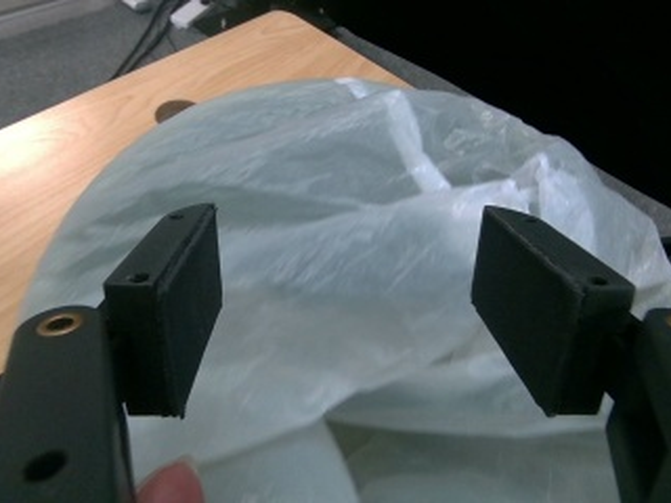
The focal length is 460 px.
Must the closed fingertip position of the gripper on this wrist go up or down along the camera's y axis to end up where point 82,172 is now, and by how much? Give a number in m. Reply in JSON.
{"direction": "up", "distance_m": 0.064}

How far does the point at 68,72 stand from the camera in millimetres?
1359

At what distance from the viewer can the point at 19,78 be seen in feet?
4.280

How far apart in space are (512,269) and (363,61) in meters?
0.527

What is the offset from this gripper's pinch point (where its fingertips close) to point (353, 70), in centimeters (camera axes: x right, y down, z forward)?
(2.0, -21.7, 44.7)

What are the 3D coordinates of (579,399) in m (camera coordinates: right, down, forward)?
(0.044, 0.027, 0.083)

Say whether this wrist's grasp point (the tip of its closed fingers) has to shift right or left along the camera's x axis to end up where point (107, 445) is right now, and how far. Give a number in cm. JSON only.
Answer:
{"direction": "left", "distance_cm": 2.7}

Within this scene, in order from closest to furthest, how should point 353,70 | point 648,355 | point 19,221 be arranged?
point 648,355, point 19,221, point 353,70

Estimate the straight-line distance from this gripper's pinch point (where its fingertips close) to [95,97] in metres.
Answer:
0.441

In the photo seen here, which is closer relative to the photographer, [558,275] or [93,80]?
[558,275]

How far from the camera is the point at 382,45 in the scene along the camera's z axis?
1.457 meters

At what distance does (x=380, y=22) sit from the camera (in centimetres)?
141.0

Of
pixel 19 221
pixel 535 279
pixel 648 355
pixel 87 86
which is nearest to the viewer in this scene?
pixel 648 355

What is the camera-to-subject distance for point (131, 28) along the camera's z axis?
5.050ft

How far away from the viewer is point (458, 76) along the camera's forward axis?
1.355 m

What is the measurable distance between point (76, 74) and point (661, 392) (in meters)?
1.645

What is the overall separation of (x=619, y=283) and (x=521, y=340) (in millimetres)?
23

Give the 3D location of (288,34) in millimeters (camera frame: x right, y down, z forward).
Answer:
(-60, -275, 573)

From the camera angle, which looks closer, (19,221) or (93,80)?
(19,221)

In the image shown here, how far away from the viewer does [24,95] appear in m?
1.269

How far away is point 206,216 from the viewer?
0.333 feet

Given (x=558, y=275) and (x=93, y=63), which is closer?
(x=558, y=275)

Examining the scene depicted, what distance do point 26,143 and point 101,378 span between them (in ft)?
1.413

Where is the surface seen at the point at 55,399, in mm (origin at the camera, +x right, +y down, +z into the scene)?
(-35, 19, 56)

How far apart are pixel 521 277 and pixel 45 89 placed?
1.572m

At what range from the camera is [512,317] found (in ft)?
0.319
